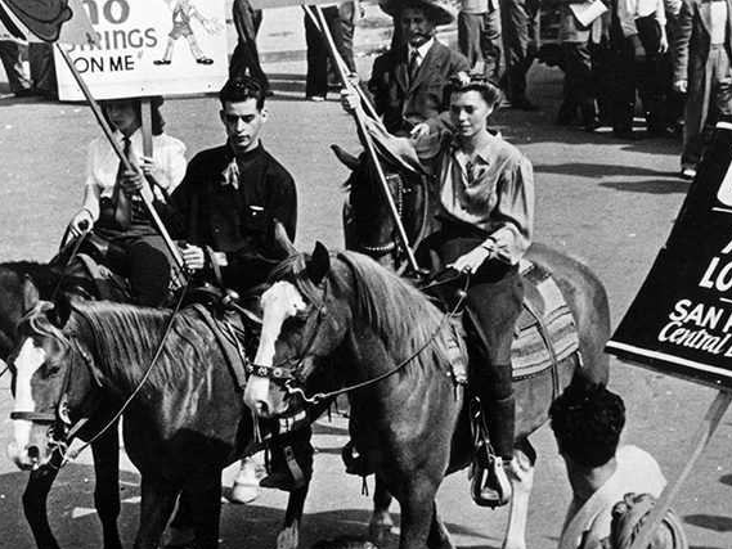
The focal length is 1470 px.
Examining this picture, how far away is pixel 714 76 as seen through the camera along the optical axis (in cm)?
1598

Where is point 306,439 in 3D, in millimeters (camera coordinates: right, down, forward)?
(-317, 883, 7861)

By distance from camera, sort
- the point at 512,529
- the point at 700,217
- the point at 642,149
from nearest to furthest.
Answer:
the point at 700,217 < the point at 512,529 < the point at 642,149

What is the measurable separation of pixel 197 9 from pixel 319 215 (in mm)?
5348

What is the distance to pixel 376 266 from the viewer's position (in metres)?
7.03

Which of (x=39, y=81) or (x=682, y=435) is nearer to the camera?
(x=682, y=435)

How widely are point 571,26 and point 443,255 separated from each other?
38.3 feet

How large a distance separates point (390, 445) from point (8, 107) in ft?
47.7

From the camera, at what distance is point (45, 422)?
6.63 m

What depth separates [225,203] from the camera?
8.09 meters

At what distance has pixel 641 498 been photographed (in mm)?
4724

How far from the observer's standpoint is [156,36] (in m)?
9.09

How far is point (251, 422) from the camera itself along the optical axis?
7332 mm

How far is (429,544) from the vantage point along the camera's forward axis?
7.90 m

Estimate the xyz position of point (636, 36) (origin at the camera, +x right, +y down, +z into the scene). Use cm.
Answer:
(333, -294, 1851)

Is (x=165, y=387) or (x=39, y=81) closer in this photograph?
(x=165, y=387)

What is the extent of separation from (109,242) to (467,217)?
2.15 meters

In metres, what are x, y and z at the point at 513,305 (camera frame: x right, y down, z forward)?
(0.77, 0.16, 7.73)

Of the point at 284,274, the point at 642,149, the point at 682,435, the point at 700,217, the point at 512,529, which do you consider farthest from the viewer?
the point at 642,149

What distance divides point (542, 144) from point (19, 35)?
10.6 metres

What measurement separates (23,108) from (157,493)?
14.0 m

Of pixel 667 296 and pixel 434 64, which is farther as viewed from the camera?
pixel 434 64

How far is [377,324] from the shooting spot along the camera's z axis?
6.96 meters
